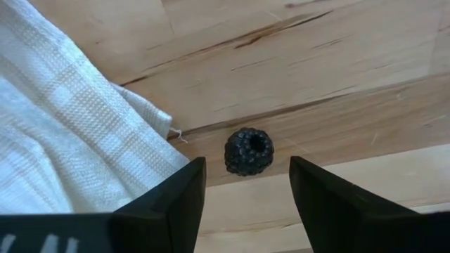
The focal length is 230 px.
the small dark bumpy berry @ (x=249, y=146) width estimate - 2.2 centimetres
the small dark bumpy berry @ (x=249, y=146) range from camera - 10.4 centimetres
